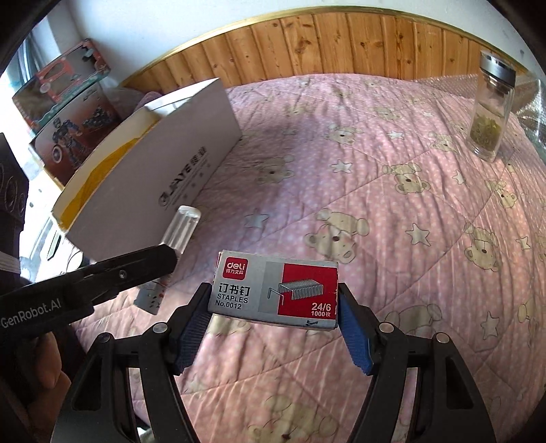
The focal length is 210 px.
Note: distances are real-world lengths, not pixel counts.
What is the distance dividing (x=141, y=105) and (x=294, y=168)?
80.7cm

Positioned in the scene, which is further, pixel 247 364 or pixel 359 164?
pixel 359 164

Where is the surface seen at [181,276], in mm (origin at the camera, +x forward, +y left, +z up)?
(212, 102, -51)

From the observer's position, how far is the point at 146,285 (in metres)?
0.11

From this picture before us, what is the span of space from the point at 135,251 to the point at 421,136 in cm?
39.1

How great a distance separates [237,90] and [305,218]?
0.55 metres

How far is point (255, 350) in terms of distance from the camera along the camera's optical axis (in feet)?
0.50

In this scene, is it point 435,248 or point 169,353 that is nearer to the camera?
point 169,353

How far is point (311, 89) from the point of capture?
42.6 centimetres

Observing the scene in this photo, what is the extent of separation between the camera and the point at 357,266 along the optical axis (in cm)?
17.4

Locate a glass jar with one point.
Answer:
(490,112)

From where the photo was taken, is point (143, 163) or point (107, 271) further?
point (143, 163)

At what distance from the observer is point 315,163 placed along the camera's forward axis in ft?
0.86

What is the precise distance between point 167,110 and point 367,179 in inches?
15.42

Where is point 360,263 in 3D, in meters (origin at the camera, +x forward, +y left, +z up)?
(0.174, -0.078, -0.030)

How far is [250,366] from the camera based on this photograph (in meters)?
0.15

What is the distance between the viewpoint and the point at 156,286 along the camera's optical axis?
114mm

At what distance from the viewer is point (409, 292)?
148 millimetres
